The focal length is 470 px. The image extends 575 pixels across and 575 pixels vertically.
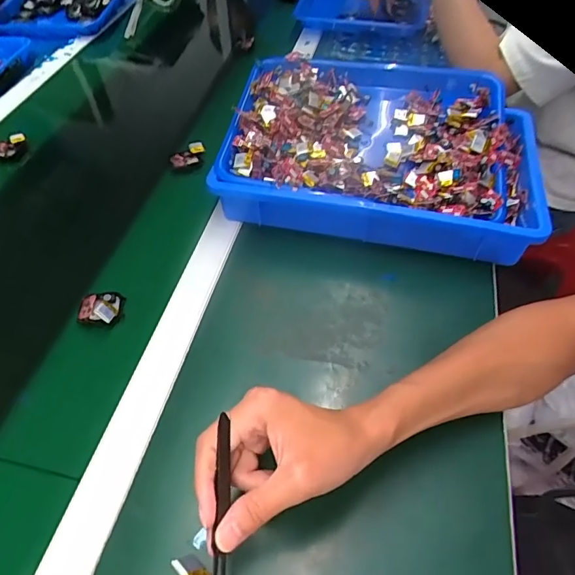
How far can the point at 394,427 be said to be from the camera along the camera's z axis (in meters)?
0.340

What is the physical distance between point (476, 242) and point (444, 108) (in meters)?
0.211

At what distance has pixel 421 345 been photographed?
1.504ft

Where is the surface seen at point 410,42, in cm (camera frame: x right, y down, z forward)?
(22.9, -45.7, 87.0)

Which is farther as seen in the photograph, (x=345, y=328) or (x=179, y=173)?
(x=179, y=173)

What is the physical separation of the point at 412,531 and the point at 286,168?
372 mm

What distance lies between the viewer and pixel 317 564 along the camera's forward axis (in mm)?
369

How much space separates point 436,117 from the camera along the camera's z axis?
59.3 centimetres

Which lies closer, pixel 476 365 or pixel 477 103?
pixel 476 365

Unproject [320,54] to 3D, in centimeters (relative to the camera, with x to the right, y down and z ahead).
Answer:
(6.1, -43.3, 86.6)

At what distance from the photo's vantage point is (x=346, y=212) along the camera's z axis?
20.17 inches

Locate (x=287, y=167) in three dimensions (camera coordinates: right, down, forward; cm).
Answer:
(0.0, -13.3, 51.7)

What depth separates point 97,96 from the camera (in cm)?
233.3

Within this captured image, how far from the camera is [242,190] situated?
0.518m

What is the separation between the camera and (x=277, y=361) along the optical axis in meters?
0.458

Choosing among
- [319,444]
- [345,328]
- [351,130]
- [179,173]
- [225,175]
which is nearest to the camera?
[319,444]

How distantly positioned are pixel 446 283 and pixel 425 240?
5.2 cm

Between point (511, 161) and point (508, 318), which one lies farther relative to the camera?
point (511, 161)

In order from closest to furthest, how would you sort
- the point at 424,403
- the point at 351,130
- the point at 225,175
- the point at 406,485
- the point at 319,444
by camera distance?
1. the point at 319,444
2. the point at 424,403
3. the point at 406,485
4. the point at 225,175
5. the point at 351,130

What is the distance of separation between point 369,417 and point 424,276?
23.0cm

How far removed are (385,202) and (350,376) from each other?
19.6 cm

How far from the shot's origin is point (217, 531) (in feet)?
0.955
